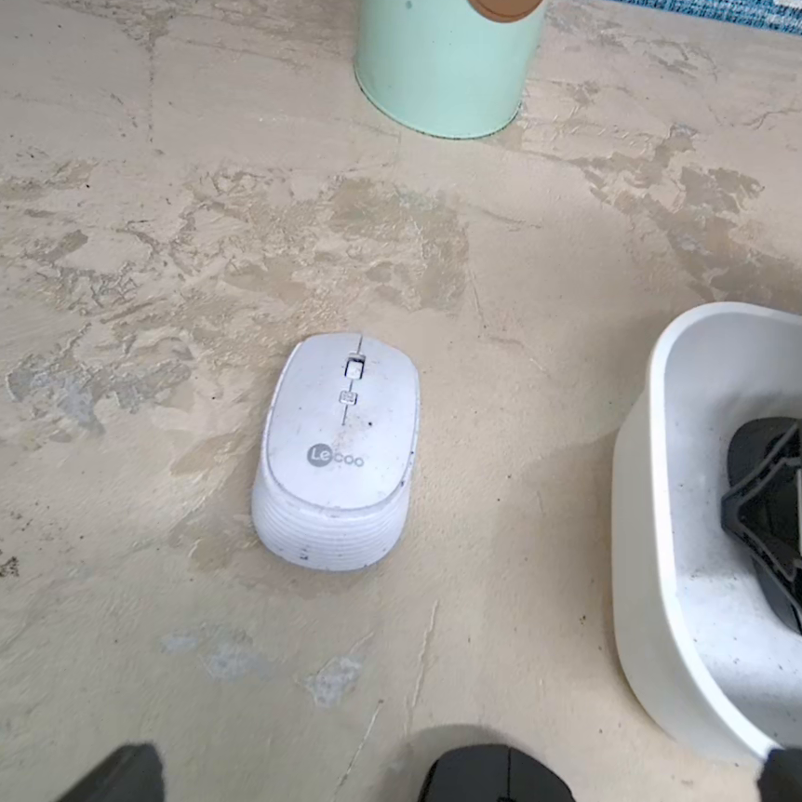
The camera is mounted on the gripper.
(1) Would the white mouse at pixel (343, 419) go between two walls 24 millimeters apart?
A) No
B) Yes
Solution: A
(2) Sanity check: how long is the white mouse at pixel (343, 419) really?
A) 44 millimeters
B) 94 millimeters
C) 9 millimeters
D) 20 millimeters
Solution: B
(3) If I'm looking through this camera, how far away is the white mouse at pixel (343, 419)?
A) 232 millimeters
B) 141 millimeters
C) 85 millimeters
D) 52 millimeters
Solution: A
